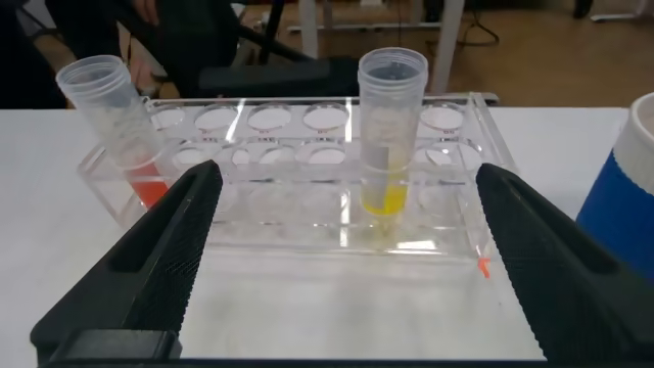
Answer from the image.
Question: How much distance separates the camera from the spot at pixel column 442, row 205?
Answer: About 22.9 centimetres from the camera.

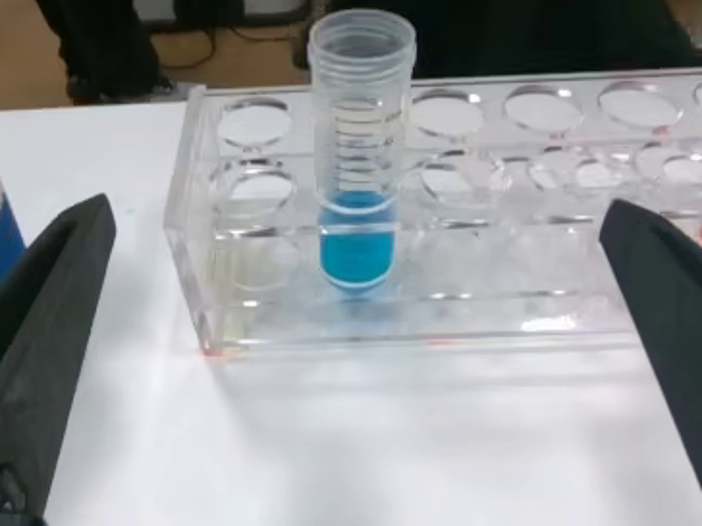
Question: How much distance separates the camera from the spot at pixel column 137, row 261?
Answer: About 27.6 centimetres from the camera.

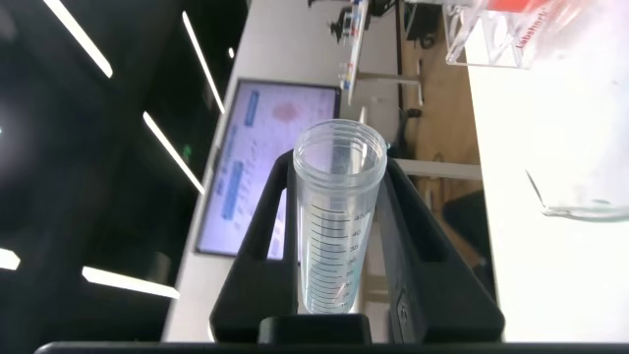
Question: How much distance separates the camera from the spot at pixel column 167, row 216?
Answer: About 406.9 centimetres from the camera.

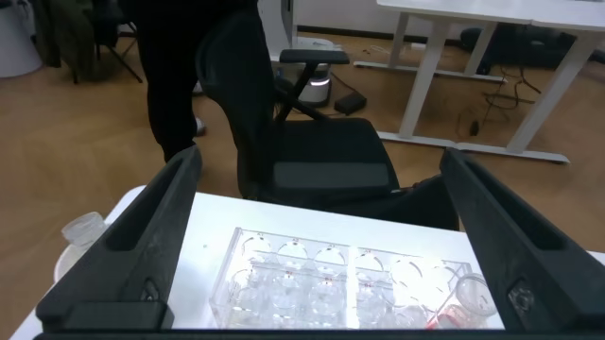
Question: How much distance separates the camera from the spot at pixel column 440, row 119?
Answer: About 191.4 centimetres from the camera.

